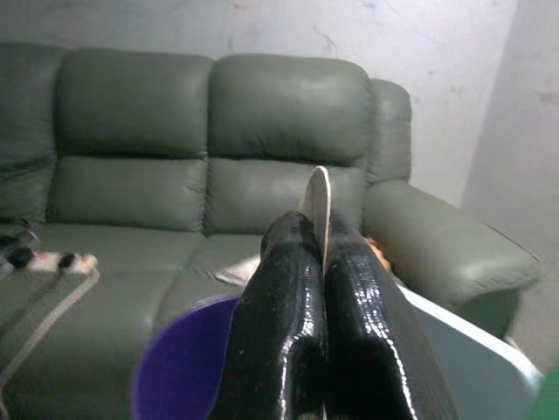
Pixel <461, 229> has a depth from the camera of 86.3 centimetres.
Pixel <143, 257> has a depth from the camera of 94.1 centimetres.
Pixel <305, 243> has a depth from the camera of 7.2 centimetres.
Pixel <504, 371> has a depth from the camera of 39.5 centimetres.
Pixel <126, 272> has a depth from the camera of 87.6 centimetres.
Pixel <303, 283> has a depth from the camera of 6.2 centimetres.
